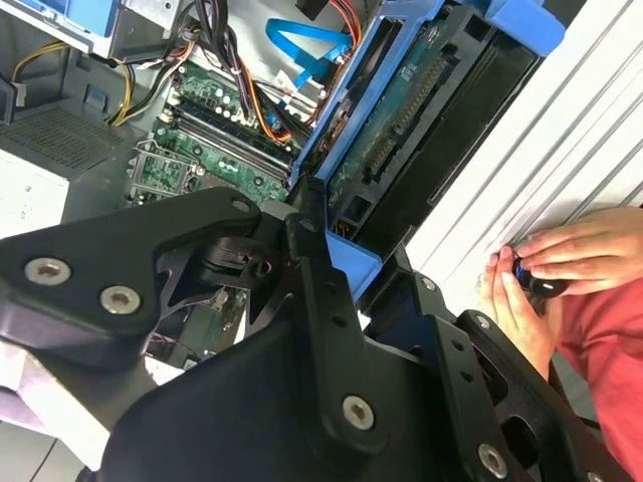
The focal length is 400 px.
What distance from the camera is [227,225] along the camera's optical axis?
0.344 feet

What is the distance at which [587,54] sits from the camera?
0.397 metres

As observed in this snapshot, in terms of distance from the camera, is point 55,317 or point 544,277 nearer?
point 55,317

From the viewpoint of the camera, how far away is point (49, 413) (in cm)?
6.6

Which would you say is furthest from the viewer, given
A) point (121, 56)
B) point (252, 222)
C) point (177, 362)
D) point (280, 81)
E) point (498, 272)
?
point (498, 272)

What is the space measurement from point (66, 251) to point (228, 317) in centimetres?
44.1

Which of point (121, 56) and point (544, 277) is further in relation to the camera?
point (544, 277)

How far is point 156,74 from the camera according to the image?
1.361 ft

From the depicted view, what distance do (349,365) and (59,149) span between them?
0.372 m

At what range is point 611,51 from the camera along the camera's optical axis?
1.296ft

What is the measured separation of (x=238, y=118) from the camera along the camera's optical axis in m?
0.406

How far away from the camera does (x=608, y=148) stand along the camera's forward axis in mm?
440

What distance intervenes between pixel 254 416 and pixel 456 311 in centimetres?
54.0

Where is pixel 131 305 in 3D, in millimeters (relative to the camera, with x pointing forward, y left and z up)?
(69, 33, -12)

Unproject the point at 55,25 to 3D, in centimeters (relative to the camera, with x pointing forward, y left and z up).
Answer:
(25.8, 17.3, 13.9)

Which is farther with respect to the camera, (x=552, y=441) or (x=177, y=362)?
(x=177, y=362)

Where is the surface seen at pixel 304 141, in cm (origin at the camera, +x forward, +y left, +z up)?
(36.9, 1.4, 9.0)

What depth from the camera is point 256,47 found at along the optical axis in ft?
1.349

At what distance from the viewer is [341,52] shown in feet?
1.096

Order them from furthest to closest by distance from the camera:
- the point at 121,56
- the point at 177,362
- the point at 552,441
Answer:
the point at 177,362 → the point at 121,56 → the point at 552,441

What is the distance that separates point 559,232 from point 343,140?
40.5cm

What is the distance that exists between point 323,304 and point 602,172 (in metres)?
0.498

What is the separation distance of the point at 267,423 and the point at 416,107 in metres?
0.095
